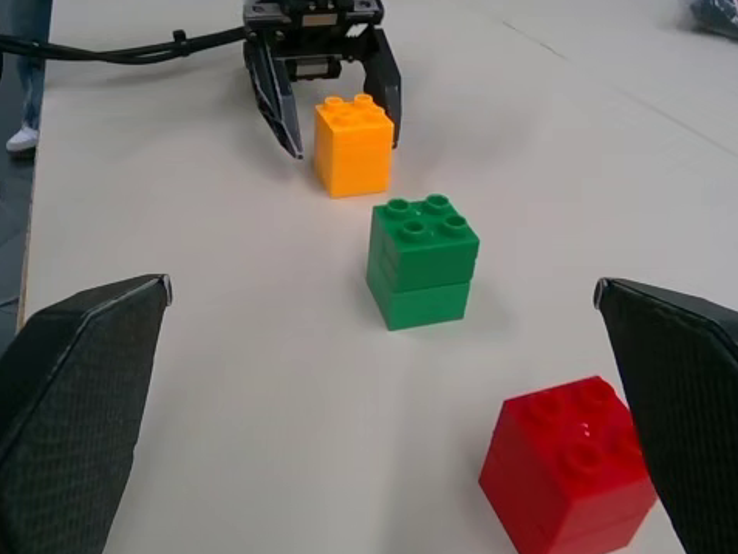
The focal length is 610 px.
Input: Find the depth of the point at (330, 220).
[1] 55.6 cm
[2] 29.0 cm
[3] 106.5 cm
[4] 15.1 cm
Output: 2
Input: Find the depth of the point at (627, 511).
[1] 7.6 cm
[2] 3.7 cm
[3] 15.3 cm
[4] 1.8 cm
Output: 3
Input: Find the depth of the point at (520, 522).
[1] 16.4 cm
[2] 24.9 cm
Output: 1
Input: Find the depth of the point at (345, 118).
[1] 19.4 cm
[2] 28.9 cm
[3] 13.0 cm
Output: 2
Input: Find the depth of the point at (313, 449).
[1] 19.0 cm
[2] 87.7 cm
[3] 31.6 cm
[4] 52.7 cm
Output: 1
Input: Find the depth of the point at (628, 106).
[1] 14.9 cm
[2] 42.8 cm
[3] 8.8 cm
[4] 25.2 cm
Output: 2
